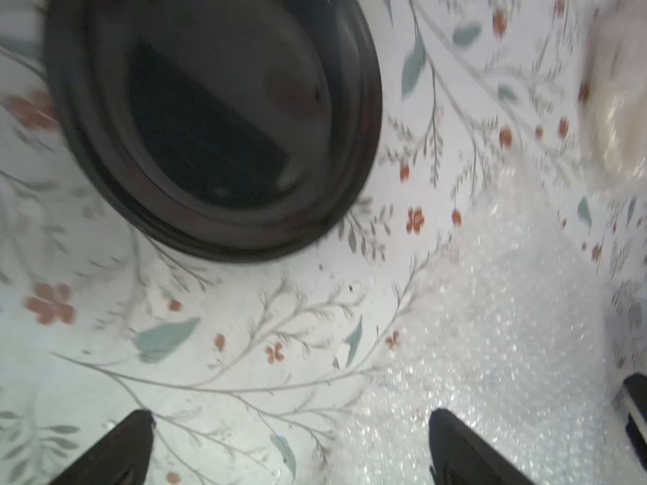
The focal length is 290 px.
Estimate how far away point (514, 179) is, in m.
0.215
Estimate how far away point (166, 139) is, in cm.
13.0
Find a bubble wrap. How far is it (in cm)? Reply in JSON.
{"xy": [499, 351], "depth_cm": 22.8}
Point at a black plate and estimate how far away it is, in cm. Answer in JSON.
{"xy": [218, 102], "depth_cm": 13.5}
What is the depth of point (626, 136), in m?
0.259
